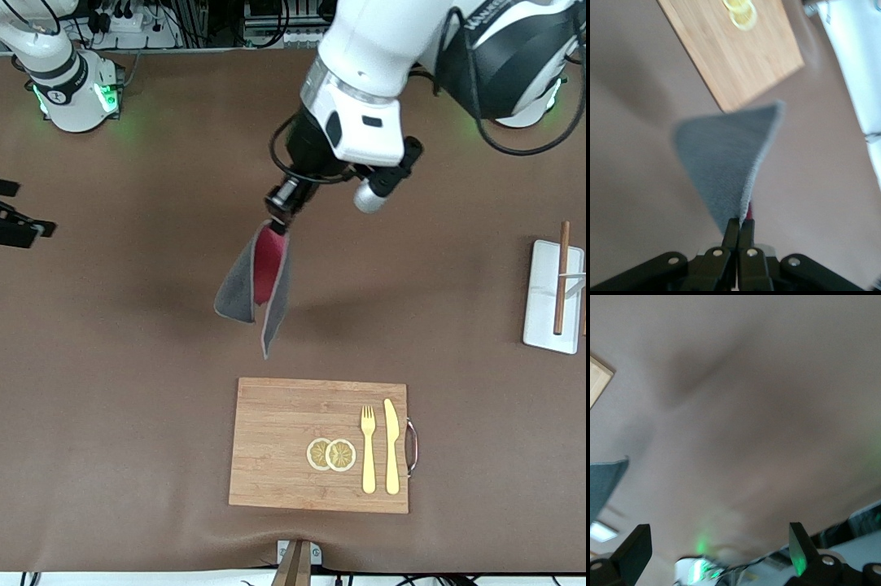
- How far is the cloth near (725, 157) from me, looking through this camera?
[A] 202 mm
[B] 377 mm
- A
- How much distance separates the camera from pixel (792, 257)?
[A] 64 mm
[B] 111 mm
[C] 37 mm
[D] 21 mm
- B
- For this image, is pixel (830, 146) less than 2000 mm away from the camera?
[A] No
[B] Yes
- B
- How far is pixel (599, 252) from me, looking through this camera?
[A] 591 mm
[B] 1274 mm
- A
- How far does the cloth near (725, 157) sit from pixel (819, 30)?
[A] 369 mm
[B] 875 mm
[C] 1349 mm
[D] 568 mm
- D
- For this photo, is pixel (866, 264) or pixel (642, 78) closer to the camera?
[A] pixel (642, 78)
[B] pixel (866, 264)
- A
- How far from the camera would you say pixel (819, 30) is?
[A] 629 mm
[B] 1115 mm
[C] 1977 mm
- A
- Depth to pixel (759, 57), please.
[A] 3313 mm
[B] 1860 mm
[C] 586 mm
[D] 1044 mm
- C
